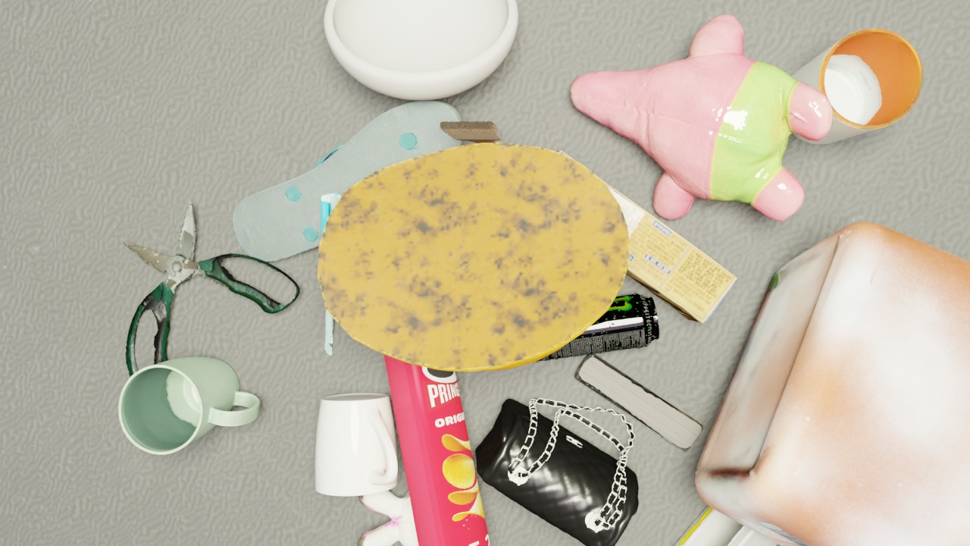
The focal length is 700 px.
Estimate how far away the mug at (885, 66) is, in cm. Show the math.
Opposite edges: (798, 80), (912, 46)
True span ~ 10.7 cm
Span in the image = sqrt((912 - 798)**2 + (80 - 46)**2) = 119 px
Distance from the camera = focal length * true span / span in the image = 700 * 10.7 / 119 = 62.9 cm
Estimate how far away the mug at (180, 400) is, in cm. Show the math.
Opposite edges: (120, 425), (238, 379)
True span ~ 12.5 cm
Span in the image = sqrt((238 - 120)**2 + (425 - 379)**2) = 127 px
Distance from the camera = focal length * true span / span in the image = 700 * 12.5 / 127 = 68.9 cm
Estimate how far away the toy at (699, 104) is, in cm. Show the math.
Opposite edges: (574, 107), (831, 107)
True span ~ 23.7 cm
Span in the image = 831 - 574 = 257 px
Distance from the camera = focal length * true span / span in the image = 700 * 23.7 / 257 = 64.6 cm
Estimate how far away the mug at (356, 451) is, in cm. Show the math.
Opposite edges: (356, 393), (356, 496)
True span ~ 10.0 cm
Span in the image = 496 - 393 = 103 px
Distance from the camera = focal length * true span / span in the image = 700 * 10.0 / 103 = 68.0 cm
